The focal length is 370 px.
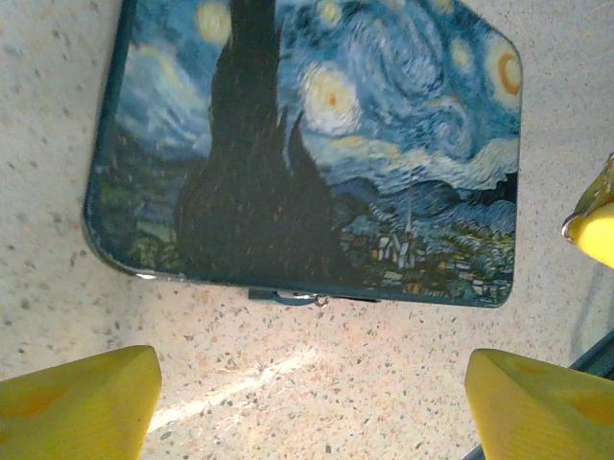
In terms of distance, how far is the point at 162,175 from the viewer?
89 millimetres

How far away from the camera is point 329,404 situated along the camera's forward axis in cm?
20.3

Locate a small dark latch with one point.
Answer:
(286, 297)

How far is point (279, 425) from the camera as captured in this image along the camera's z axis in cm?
18.6

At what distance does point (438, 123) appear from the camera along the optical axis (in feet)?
0.48

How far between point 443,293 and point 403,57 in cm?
9.0

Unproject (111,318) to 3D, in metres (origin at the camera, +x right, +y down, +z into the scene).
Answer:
(-0.078, 0.036, 0.148)

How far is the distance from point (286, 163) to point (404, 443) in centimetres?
20.8

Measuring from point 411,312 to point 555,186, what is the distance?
231mm

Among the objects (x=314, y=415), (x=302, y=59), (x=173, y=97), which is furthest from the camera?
(x=314, y=415)

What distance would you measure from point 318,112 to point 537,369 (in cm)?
8.8

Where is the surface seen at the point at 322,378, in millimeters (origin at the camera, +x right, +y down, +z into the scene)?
(9, 80, 201)

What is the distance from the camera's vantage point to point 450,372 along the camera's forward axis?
0.26 m

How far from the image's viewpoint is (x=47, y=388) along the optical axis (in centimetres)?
7.0

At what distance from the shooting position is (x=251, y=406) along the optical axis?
17.8cm

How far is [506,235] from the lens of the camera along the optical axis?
0.555 ft

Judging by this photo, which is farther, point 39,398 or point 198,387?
point 198,387

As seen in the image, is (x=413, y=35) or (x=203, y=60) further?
(x=413, y=35)
